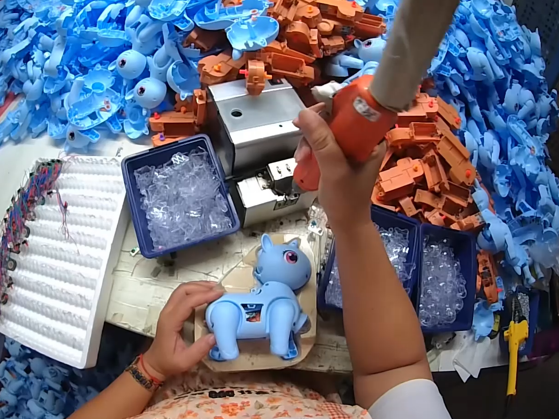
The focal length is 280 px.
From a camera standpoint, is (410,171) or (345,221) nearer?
(345,221)

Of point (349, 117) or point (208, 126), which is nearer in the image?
point (349, 117)

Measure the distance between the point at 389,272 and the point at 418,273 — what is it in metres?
0.158

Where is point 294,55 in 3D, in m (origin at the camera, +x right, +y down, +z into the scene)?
(0.035, -0.243, 0.401)

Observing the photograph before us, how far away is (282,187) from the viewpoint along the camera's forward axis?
1.293ft

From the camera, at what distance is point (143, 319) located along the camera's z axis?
354 mm

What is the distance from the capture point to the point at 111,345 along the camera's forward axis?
665 mm

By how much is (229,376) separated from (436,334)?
0.343 m

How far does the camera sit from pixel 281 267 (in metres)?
0.349

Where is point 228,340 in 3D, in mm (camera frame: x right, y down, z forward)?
(-52, 146, 286)

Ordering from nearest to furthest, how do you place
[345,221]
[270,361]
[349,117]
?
[349,117]
[345,221]
[270,361]

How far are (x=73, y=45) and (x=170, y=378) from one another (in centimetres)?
68.7

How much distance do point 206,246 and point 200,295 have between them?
124 millimetres

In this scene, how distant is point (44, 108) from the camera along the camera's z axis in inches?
18.53

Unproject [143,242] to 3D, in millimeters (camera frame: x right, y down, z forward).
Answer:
(-184, 44, 352)

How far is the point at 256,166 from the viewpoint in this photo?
15.58 inches

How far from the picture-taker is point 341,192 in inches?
8.90

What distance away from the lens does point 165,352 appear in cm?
28.7

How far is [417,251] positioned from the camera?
396 mm

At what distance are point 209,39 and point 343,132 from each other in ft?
1.075

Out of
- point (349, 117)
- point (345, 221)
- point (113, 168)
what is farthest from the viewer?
point (113, 168)

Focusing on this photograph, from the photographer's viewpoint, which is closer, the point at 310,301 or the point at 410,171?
the point at 310,301

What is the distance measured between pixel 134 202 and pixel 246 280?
19.5 centimetres
